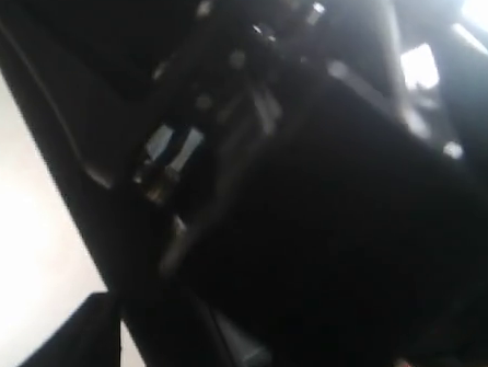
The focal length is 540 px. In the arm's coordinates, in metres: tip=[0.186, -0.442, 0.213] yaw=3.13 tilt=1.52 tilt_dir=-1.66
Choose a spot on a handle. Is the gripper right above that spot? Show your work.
Handle: at (176, 353)
Spot straight below the gripper: below the picture
Error right in the picture ≈ -0.007 m
Error up in the picture ≈ -0.012 m (as if seen from straight overhead; perspective puts the point's pixel above the landing spot)
Picture right, in the arm's axes = (cos(yaw), sin(yaw)) = (cos(3.13), sin(3.13)) = (-1.000, 0.012)
Picture up, in the arm's axes = (-sin(yaw), cos(yaw)) = (-0.012, -1.000)
Move = error right × picture right + error up × picture up = -0.007 × (-1.000, 0.012) + (-0.012) × (-0.012, -1.000) = (0.007, 0.012) m
Target = tip + move = (0.186, -0.442) + (0.007, 0.012) = (0.193, -0.430) m
Length of the move = √(0.007² + 0.012²) = 0.014 m
Lined up (within 0.02 m)? 0.014 < 0.02, so yes
